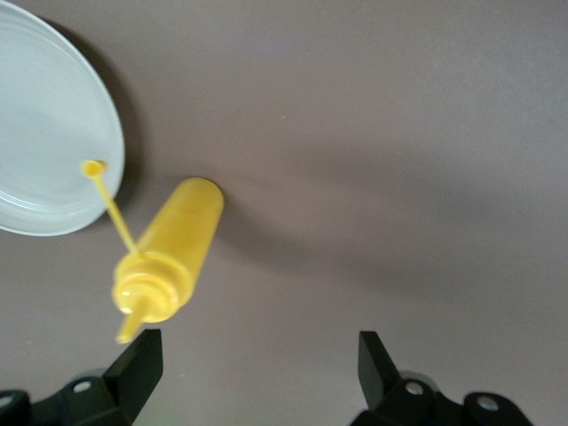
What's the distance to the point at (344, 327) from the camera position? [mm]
396 mm from the camera.
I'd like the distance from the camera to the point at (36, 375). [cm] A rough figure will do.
Depth: 44 cm.
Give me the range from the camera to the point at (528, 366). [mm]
Depth: 418 mm.
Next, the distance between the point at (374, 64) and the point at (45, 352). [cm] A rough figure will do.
About 50 cm.
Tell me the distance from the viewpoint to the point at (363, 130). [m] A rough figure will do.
Somewhere near 0.31 m.
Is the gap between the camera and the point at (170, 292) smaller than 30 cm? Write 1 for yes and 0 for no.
1
